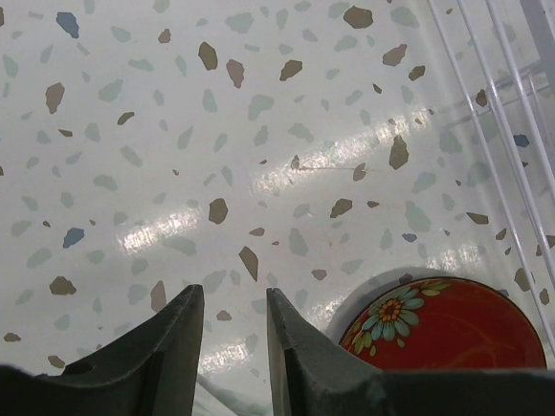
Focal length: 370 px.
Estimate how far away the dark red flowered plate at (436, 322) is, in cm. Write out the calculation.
Physical span ≈ 13.0 cm
Edge pixels: (351, 323), (530, 323)
Span in pixels = 530 - 351 = 179 px
Distance = focal length × physical span / span in pixels = 370 × 13.0 / 179 = 26.9 cm
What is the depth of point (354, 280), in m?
0.282
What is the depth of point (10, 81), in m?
0.269
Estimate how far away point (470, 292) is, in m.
0.265
